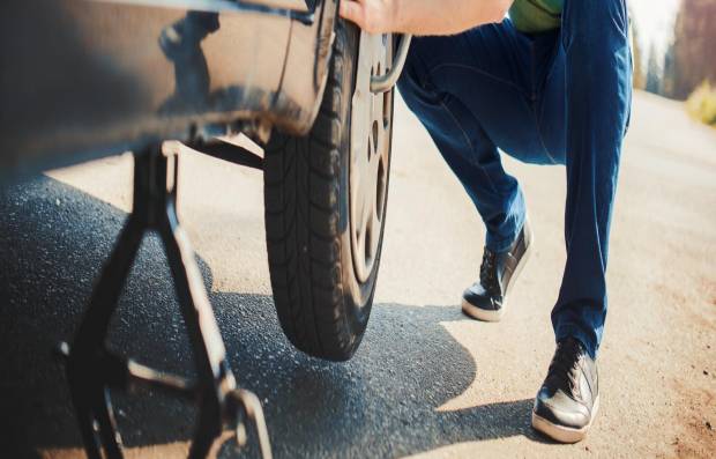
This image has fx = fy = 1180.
How far is the shoelace at (565, 364) to the car tire at (326, 219), in m?
Roughly 0.50 meters
The black sneaker at (567, 394) width, in m?
Roughly 0.09 meters
Measured side to side, is the jeans leg at (475, 116) larger than 0.42 meters? Yes or no?
No
